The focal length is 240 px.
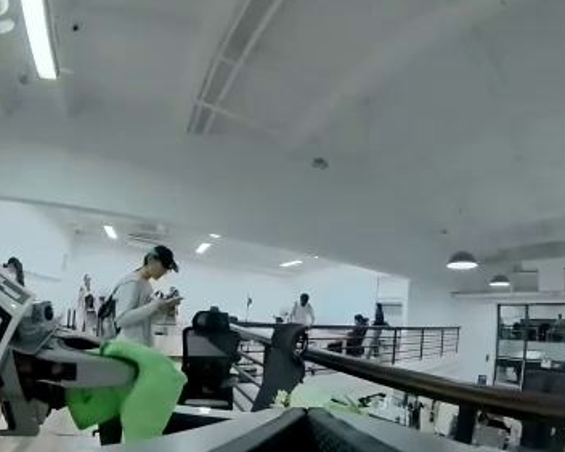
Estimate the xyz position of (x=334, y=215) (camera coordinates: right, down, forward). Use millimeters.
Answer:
(822, -181, 3853)

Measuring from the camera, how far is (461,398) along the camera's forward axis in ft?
1.598

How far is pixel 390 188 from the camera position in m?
3.758

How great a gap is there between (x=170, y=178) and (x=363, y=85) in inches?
98.16

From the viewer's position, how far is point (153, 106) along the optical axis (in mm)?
2874

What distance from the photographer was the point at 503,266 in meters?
4.210

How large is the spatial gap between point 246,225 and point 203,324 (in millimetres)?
1651

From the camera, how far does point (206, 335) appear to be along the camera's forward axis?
1.924 m

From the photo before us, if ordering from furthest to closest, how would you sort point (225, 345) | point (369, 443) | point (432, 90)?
point (432, 90)
point (225, 345)
point (369, 443)

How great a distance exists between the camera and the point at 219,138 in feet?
11.131

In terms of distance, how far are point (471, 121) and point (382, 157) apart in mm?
1243

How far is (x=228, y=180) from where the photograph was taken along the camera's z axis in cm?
336.1

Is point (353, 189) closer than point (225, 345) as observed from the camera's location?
No

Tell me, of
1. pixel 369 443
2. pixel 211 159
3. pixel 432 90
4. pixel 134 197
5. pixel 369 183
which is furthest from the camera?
pixel 369 183

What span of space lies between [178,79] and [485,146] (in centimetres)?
364.9

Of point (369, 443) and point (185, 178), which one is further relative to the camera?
point (185, 178)

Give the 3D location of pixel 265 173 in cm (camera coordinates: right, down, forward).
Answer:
(-24.1, -74.5, 354.7)

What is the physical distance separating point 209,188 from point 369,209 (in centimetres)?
257.1

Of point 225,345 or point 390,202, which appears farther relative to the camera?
point 390,202

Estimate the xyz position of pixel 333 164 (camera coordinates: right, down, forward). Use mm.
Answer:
(738, -940, 3654)

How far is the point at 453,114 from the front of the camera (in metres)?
2.399

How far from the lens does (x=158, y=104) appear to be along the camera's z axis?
2851 mm

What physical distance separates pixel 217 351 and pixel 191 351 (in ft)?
0.758
